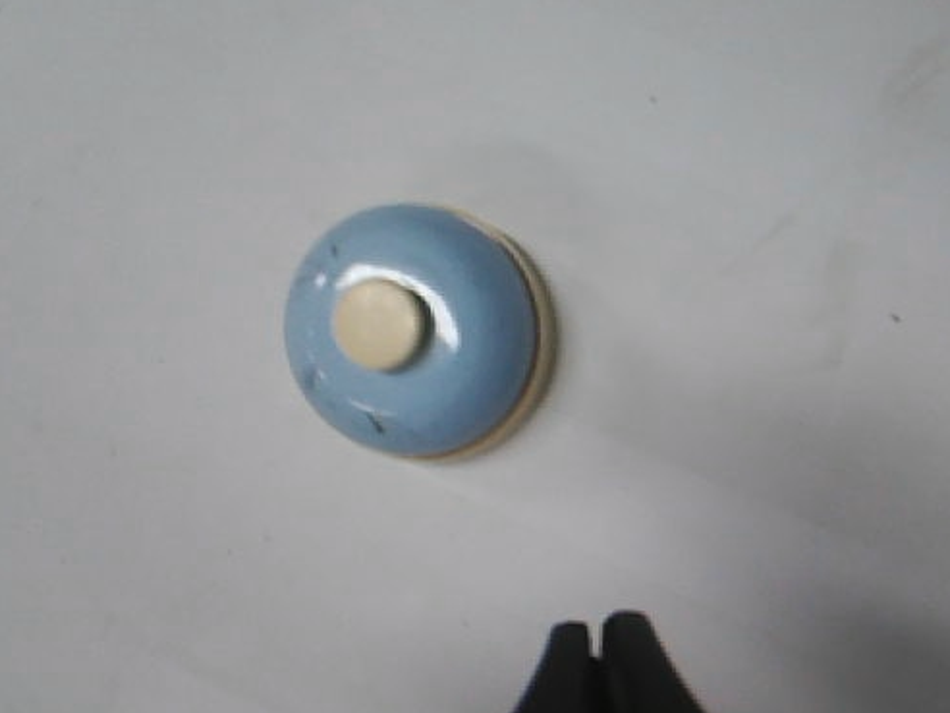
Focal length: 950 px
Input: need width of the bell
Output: 6.3 cm
